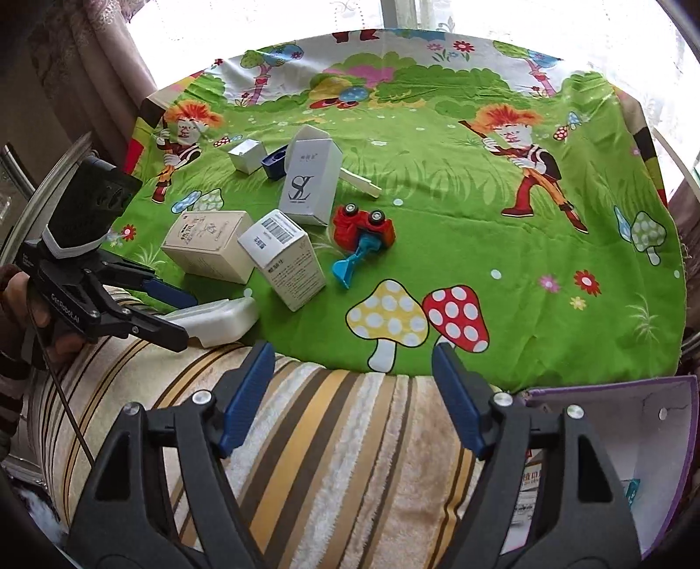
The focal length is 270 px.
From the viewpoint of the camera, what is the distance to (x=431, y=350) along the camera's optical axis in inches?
7.47

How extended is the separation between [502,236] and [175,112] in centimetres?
59.1

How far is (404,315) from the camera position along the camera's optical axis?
20.8cm

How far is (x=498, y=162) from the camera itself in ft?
0.964

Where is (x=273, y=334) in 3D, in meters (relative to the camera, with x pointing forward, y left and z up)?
(0.215, 0.068, -0.052)

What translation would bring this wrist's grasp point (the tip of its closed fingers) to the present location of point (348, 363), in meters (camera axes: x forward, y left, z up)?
(0.066, 0.005, -0.032)

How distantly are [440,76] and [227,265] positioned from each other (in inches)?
19.10

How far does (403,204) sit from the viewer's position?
0.886 feet

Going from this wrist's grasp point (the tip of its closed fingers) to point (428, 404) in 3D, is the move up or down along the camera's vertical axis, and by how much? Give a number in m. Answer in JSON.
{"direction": "down", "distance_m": 0.038}

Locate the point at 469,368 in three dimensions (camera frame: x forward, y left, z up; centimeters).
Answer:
(17.7, -8.5, -7.1)

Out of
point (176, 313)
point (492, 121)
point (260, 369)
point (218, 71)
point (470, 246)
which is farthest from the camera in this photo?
point (218, 71)

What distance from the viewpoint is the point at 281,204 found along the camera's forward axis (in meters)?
0.248

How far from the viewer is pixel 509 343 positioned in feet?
0.589

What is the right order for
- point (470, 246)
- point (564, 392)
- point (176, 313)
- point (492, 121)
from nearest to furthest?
point (564, 392) → point (176, 313) → point (470, 246) → point (492, 121)

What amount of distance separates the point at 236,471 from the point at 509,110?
0.538m

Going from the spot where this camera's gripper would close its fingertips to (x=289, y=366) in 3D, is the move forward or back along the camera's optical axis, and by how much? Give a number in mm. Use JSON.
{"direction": "forward", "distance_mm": 39}

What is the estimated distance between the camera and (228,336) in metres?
0.168

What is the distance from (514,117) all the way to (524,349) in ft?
1.212

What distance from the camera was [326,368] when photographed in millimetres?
176

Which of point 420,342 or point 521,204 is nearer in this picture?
point 420,342

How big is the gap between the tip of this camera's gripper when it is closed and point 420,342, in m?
0.083

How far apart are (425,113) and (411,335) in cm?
36.2

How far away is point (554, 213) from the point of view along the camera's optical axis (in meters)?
0.239

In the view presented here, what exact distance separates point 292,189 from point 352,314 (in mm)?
131

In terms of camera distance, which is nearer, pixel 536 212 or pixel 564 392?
pixel 564 392

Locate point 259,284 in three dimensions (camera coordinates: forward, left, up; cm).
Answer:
(24.5, 9.0, -1.1)

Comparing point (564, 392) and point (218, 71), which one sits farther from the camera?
point (218, 71)
